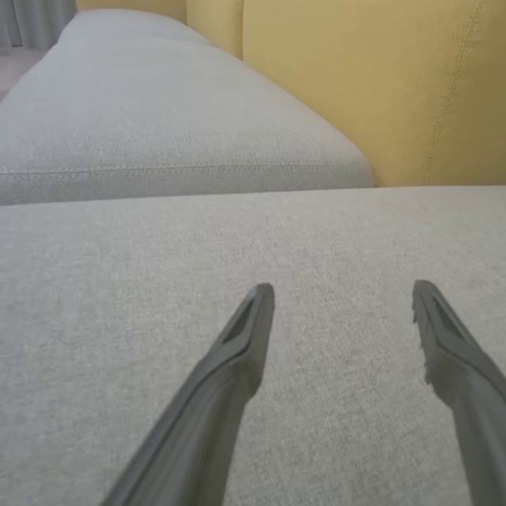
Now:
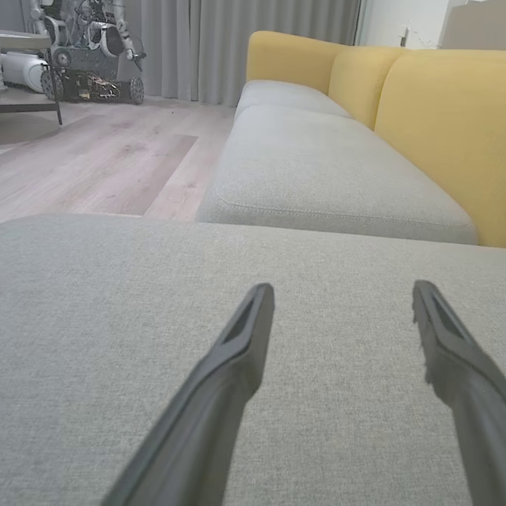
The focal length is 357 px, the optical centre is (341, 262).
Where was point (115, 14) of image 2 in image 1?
out of view
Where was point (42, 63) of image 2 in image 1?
out of view
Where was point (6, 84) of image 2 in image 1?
out of view
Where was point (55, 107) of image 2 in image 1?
out of view
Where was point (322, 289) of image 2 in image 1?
[53, 335]
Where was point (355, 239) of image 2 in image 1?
[173, 206]
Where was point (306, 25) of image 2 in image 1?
out of view
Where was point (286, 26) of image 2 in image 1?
out of view
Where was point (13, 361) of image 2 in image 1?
out of view
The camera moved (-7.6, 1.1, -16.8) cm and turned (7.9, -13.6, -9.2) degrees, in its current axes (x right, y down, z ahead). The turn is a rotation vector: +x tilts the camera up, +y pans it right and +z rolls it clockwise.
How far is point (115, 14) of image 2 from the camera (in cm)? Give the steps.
Same point in image 1: out of view, so can't triangulate
Depth ~ 253.7 cm
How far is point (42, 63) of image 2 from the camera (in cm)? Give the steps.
Same point in image 1: out of view, so can't triangulate
Depth ~ 242.0 cm
